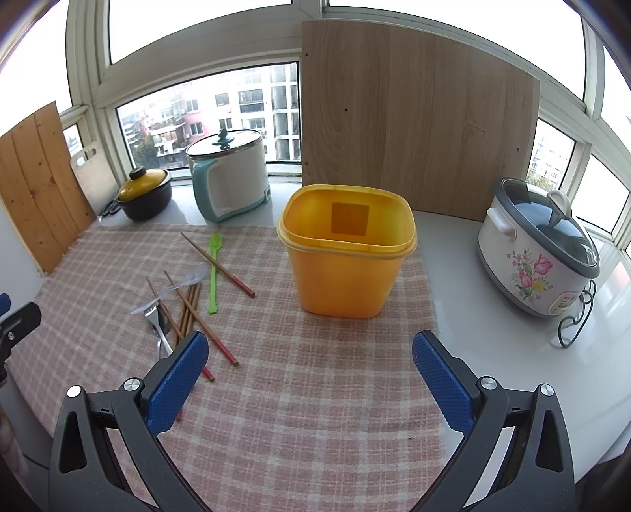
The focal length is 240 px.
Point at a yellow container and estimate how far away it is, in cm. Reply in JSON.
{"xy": [345, 262], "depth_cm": 22.9}
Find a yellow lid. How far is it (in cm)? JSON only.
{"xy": [143, 180], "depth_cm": 47.2}
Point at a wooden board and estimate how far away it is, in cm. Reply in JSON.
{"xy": [426, 118], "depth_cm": 38.3}
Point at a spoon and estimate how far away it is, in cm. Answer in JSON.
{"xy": [215, 242], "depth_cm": 42.7}
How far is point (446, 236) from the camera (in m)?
0.443
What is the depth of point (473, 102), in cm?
33.2
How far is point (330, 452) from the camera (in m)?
0.199
